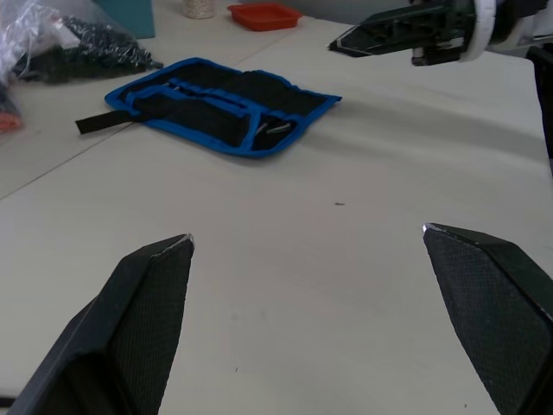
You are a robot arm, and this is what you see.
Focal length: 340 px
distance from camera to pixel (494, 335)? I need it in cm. Estimated at 7.0 cm.
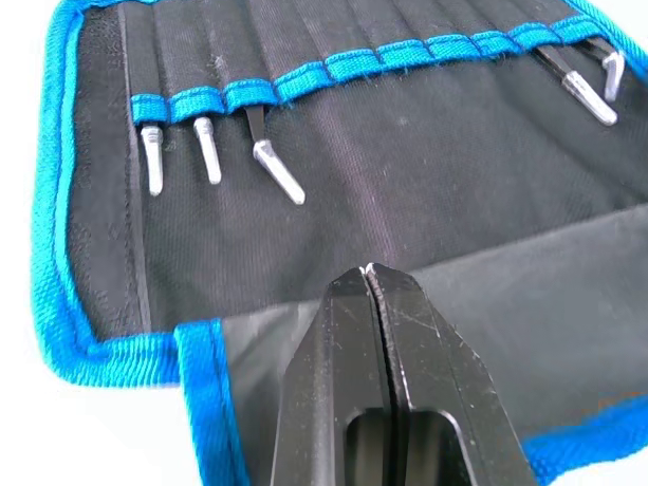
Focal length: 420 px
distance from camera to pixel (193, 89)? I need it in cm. Estimated at 13.4 cm.
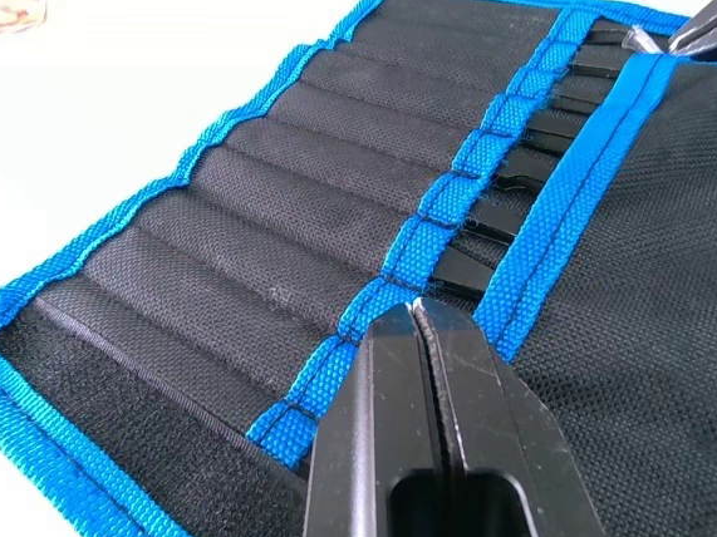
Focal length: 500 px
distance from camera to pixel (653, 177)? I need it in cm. Estimated at 11.8 cm.
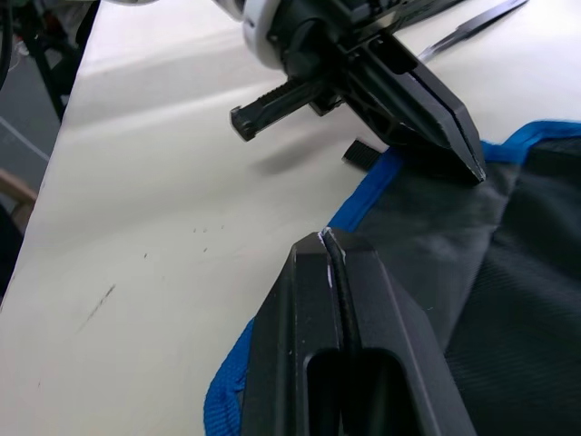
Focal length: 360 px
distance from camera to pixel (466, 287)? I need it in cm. Estimated at 11.4 cm.
